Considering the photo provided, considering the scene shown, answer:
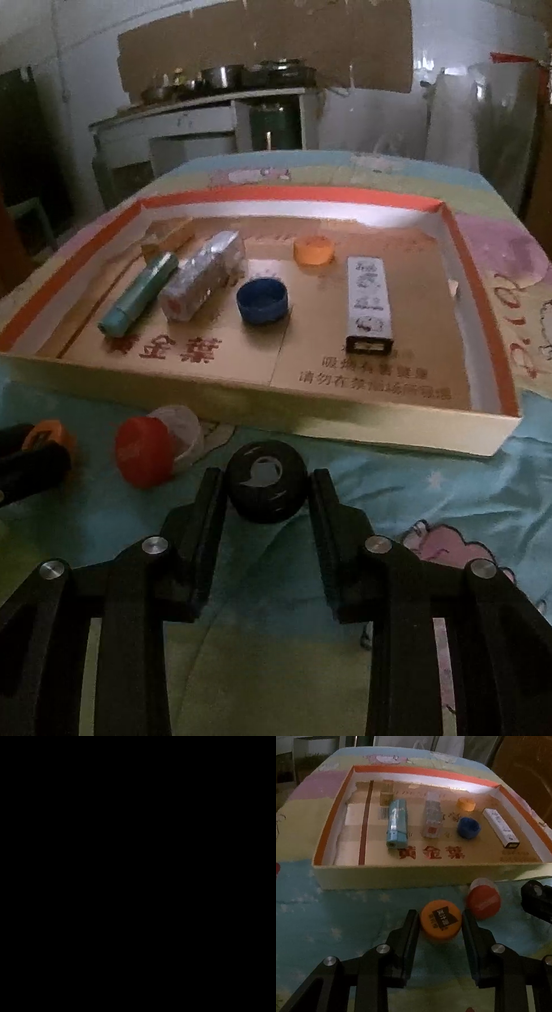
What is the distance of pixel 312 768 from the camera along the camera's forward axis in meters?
1.385

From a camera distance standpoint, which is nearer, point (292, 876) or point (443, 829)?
point (292, 876)

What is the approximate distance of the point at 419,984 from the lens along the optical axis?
11.4 centimetres

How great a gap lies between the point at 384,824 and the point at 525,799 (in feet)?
2.634

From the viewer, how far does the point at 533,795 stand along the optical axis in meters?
0.634

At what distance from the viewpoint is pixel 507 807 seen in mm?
296

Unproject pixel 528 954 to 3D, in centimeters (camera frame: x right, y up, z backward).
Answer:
(10.5, -7.9, -13.2)

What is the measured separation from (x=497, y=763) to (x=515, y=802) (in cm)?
92.1

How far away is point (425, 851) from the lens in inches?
7.72

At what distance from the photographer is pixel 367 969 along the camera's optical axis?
66 mm

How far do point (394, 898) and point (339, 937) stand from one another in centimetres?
5.8

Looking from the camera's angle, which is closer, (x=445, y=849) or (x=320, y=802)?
(x=445, y=849)

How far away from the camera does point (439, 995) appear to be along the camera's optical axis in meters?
0.109

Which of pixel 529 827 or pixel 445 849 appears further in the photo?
pixel 529 827

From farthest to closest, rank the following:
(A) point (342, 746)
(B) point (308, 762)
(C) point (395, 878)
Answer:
1. (B) point (308, 762)
2. (A) point (342, 746)
3. (C) point (395, 878)

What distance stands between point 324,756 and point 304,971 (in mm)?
2017

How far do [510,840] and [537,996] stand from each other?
8.38 inches

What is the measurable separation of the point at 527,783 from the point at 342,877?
91.3 cm

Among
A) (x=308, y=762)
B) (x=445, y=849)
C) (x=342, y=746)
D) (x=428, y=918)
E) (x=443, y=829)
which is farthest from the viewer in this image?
(x=308, y=762)

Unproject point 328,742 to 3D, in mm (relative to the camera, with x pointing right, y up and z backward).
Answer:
(-933, 1289, -1291)

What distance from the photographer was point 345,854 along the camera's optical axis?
17.7 cm

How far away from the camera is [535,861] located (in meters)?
0.221

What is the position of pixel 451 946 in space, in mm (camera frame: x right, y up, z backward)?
(29, -59, -135)
